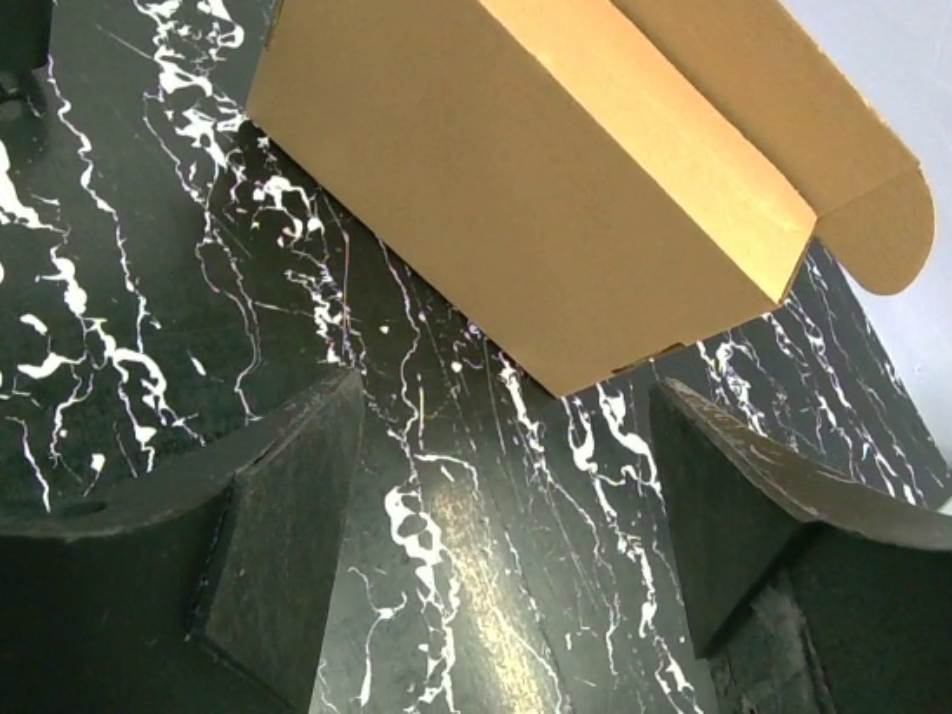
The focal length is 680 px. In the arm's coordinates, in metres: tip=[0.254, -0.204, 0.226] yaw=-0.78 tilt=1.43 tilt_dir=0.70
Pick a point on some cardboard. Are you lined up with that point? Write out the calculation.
Cardboard: at (494, 70)
Where the gripper would land if it went straight down: (258, 547)
Error right in the image ≈ 0.022 m
Error up in the image ≈ 0.168 m
Image right, in the arm's axes = (cos(yaw), sin(yaw)) = (cos(-0.78), sin(-0.78)) = (0.711, -0.703)
Image up, in the arm's axes = (-sin(yaw), cos(yaw)) = (0.703, 0.711)
Move = error right × image right + error up × image up = 0.022 × (0.711, -0.703) + 0.168 × (0.703, 0.711) = (0.134, 0.104) m
Goal = tip + move = (0.254, -0.204) + (0.134, 0.104) = (0.388, -0.100) m
Distance to move = √(0.134² + 0.104²) = 0.170 m
Lined up (within 0.02 m)? 0.170 ≥ 0.02, so no
